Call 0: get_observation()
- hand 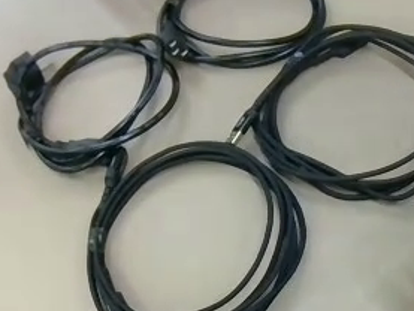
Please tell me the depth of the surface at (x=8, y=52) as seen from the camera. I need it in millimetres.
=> 589 mm
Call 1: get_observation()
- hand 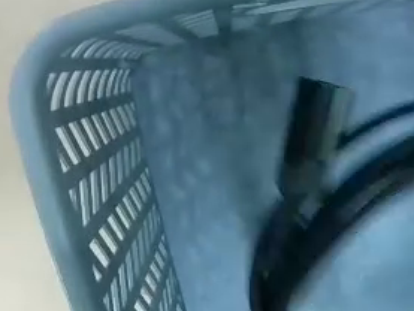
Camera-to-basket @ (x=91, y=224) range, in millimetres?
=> 173 mm
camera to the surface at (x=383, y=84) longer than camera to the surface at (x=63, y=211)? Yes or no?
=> Yes
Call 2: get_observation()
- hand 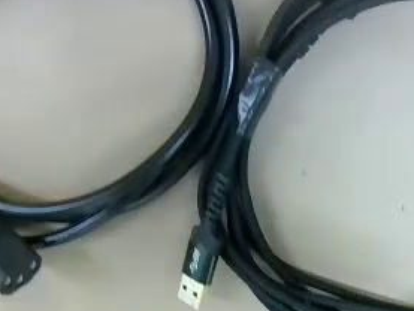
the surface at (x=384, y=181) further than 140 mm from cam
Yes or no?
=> Yes
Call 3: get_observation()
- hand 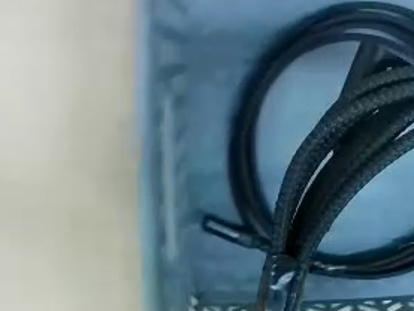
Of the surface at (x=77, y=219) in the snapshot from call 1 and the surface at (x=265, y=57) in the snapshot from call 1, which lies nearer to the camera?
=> The surface at (x=77, y=219) in the snapshot from call 1
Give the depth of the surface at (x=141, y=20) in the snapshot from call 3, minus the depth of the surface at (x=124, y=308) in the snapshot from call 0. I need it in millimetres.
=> -196 mm
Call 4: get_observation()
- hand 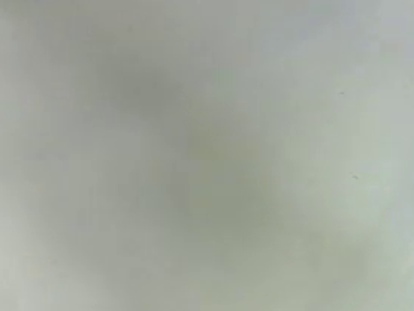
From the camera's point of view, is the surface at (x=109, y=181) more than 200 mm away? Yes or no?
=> Yes
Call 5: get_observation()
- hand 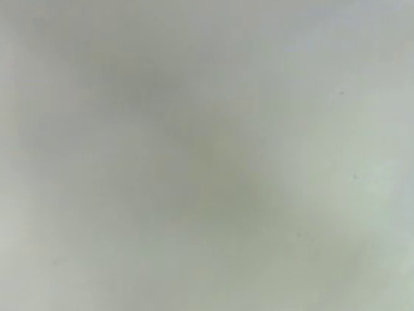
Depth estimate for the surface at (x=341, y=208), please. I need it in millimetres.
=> 274 mm
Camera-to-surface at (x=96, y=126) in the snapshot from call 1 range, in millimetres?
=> 195 mm
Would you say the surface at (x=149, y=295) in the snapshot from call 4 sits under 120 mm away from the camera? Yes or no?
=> No
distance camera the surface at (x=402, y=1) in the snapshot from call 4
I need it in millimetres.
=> 268 mm
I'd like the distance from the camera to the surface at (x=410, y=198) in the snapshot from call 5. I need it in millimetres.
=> 266 mm
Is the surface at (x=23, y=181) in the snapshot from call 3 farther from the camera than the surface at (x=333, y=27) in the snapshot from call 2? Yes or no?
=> Yes
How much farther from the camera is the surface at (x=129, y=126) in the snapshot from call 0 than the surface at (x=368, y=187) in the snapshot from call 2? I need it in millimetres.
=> 252 mm
